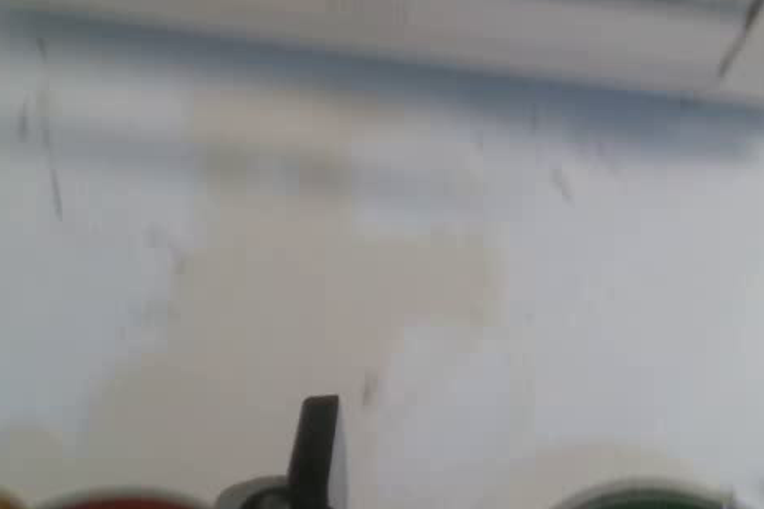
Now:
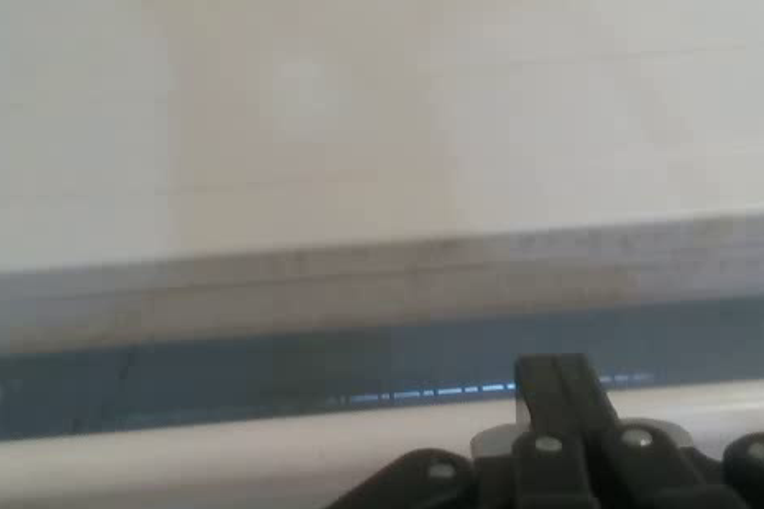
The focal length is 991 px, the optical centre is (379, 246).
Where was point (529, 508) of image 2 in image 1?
on the gripper
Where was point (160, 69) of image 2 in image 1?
out of view
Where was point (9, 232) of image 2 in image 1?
out of view
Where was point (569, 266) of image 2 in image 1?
out of view
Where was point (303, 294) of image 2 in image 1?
out of view
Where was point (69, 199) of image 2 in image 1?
out of view
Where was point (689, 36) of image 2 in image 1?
out of view
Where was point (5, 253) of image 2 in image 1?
out of view
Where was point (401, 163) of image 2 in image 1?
out of view
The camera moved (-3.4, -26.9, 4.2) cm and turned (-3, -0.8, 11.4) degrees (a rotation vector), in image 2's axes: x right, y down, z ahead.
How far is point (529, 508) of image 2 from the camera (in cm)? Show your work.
Same point in image 1: it moves with the camera, so can't triangulate
Depth ~ 11.5 cm
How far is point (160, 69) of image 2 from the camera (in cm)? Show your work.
Same point in image 1: out of view, so can't triangulate
Depth ~ 28.6 cm
